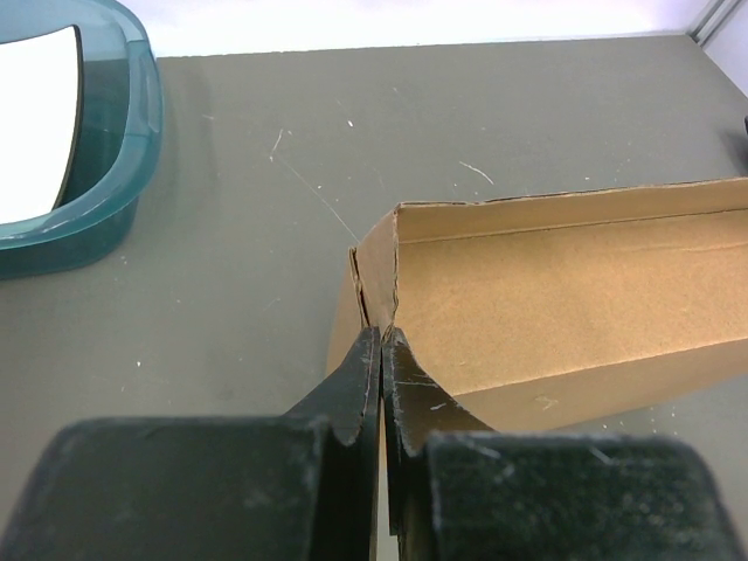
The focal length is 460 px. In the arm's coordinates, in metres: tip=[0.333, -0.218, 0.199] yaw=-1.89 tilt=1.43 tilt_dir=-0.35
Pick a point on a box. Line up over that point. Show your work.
Box: at (556, 310)
Going straight down, the gripper lands at: (382, 340)
Gap right in the picture ≈ 0.066 m
Gap up in the picture ≈ 0.019 m
Picture right, in the arm's axes = (cos(yaw), sin(yaw)) = (cos(-1.89), sin(-1.89)) = (-0.314, -0.949)
Picture up, in the arm's axes = (-sin(yaw), cos(yaw)) = (0.949, -0.314)
Move = gap right × picture right + gap up × picture up = 0.066 × (-0.314, -0.949) + 0.019 × (0.949, -0.314) = (-0.003, -0.069) m
Target = tip + move = (0.333, -0.218) + (-0.003, -0.069) = (0.330, -0.287) m
Distance to move = √((-0.003)² + (-0.069)²) = 0.069 m
Lined up already (within 0.02 m)? 0.069 ≥ 0.02, so no
